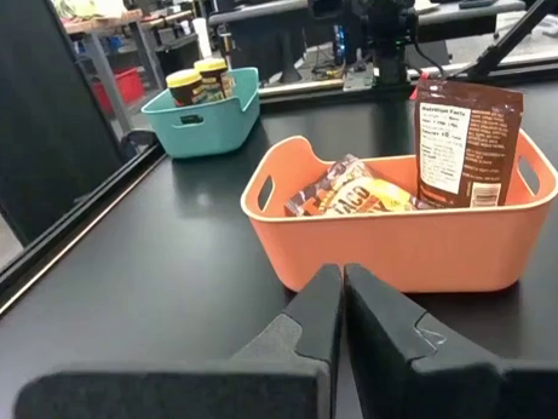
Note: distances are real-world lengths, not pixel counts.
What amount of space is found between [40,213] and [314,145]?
145.3 centimetres

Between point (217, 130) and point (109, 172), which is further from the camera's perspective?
point (109, 172)

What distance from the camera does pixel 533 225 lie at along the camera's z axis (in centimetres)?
21.6

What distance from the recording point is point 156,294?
0.337 m

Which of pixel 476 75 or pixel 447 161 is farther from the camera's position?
pixel 476 75

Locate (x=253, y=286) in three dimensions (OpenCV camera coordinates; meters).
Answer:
(-0.020, 0.063, 0.321)

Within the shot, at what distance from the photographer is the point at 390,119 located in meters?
0.567

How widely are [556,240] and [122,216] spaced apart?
441 millimetres

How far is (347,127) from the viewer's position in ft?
1.877

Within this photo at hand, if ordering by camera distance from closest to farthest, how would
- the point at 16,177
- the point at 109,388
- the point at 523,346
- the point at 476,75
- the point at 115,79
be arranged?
the point at 109,388 → the point at 523,346 → the point at 476,75 → the point at 16,177 → the point at 115,79

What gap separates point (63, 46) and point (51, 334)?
5.437 feet

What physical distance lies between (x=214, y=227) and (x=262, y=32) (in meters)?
0.820

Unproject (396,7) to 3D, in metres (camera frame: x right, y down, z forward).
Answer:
(0.178, -0.304, 0.578)

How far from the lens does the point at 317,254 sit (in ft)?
0.850

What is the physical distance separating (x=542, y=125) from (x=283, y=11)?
29.16 inches

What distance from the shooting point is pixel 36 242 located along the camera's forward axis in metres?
0.424

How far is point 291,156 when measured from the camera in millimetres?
362

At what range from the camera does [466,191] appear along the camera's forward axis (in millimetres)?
276

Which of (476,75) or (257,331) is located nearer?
(257,331)

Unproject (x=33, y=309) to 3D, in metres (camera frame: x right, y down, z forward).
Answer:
(-0.215, 0.088, 0.357)

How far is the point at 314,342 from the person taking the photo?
0.206ft

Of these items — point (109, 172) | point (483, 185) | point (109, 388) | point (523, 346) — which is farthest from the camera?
point (109, 172)

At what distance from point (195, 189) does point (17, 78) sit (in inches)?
54.27
